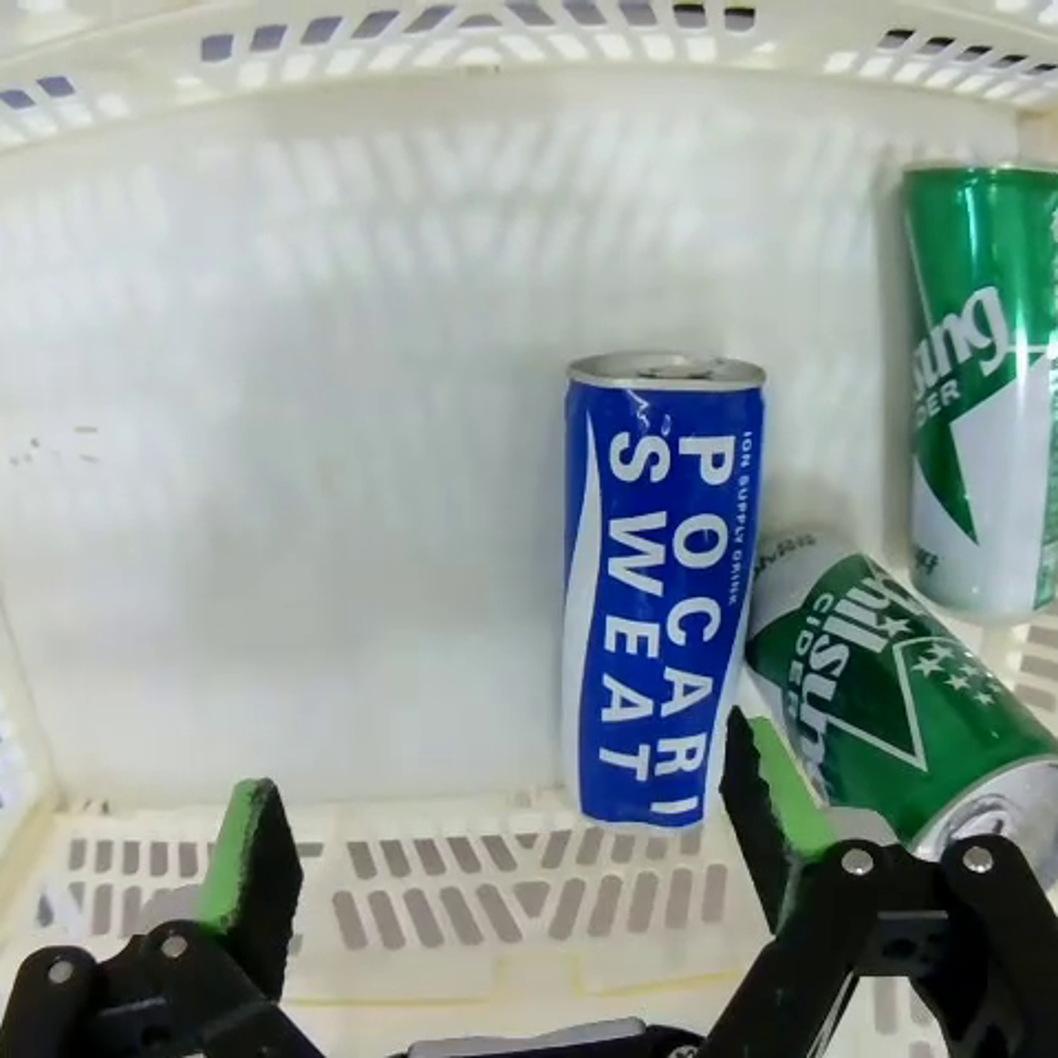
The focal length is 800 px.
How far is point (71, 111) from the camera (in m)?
0.17
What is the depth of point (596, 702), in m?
0.21
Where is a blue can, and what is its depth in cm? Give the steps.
Location: (664, 591)
Endpoints: (565, 589), (750, 591)
Apparent span = sqrt((750 - 565)^2 + (591 - 589)^2) = 185 px
True span ≈ 4.8 cm
Distance = focal length * true span / apparent span = 800 * 4.8 / 185 = 20.8 cm
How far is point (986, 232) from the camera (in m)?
0.16
